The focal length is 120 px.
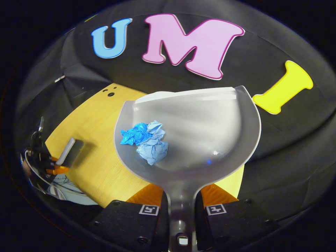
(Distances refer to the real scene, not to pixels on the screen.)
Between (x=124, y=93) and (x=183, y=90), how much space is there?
447 millimetres

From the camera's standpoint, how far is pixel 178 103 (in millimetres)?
168

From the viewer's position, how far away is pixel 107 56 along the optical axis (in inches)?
18.22

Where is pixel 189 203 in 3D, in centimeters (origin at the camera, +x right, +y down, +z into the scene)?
(1.8, 8.0, 7.7)

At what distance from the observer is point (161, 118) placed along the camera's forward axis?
0.174 meters

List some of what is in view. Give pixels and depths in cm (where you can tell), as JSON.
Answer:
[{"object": "broom", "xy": [67, 150]}, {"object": "desktop", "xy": [95, 164], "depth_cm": 39.6}, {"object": "translucent grey dustpan", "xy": [196, 132], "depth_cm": 15.2}]

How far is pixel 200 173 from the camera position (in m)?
0.124

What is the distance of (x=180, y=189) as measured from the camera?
9.7 cm

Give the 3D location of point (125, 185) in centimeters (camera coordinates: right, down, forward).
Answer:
(-17.4, 26.5, 36.4)

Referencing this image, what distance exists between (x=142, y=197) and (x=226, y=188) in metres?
0.463

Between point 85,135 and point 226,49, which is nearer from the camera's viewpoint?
point 226,49

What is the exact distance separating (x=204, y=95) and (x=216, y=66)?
0.908ft

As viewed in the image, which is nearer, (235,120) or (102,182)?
(235,120)

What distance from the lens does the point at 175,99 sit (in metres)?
0.170

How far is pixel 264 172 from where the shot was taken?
403mm

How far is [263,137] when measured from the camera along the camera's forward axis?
44.4 cm

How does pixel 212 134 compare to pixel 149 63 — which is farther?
pixel 149 63

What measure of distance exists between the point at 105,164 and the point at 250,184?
0.722m
